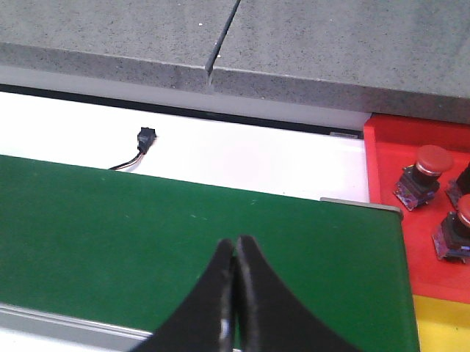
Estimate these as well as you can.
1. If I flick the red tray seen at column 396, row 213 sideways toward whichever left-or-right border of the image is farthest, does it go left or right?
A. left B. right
A
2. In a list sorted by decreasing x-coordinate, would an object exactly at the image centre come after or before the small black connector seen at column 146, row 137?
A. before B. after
A
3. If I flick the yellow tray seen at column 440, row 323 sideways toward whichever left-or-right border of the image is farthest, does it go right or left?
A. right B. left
B
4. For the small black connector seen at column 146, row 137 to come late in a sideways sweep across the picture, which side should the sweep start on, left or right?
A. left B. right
B
